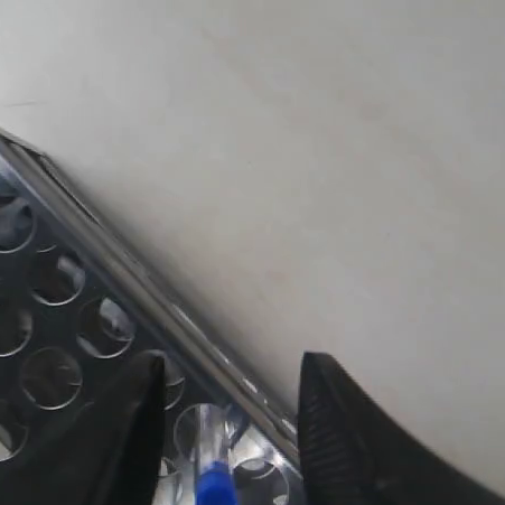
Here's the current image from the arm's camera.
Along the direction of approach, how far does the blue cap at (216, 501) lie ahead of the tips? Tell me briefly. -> The gripper's remaining advance to be level with the blue cap at (216, 501) is 18mm.
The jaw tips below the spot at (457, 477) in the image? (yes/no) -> No.
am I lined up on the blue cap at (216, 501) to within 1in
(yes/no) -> No
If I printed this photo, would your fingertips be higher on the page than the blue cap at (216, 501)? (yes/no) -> Yes.
